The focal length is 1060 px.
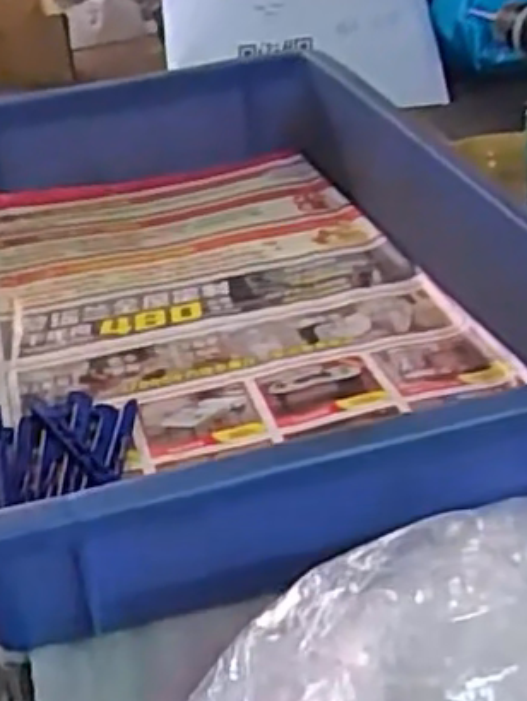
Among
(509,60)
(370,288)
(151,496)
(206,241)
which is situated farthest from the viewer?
(509,60)

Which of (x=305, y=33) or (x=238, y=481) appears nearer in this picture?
(x=238, y=481)

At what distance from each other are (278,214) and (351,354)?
17.0 cm

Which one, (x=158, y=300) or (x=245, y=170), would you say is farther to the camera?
(x=245, y=170)

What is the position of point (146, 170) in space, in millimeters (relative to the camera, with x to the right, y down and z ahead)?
(-81, -125, 725)

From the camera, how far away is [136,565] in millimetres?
374

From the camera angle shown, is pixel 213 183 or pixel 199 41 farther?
pixel 199 41

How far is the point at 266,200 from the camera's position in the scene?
68.6 cm

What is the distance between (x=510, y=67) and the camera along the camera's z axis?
0.81 metres

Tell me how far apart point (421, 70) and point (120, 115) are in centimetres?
28.2

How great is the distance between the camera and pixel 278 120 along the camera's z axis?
0.72 meters

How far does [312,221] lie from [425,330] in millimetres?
144

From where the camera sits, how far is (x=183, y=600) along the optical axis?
40.1 cm

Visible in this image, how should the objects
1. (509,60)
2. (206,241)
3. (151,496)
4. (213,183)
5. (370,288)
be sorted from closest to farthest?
(151,496) → (370,288) → (206,241) → (213,183) → (509,60)

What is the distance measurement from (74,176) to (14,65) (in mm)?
243

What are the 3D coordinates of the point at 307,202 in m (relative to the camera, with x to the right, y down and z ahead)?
(0.027, -0.095, 0.687)

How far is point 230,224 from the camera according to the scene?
66.5 cm

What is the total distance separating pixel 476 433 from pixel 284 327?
198 mm

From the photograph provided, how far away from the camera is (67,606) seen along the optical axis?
14.86 inches

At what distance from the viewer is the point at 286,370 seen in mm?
524

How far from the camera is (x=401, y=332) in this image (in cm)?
54.8

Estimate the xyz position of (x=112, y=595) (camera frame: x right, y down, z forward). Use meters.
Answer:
(-0.055, 0.090, 0.382)
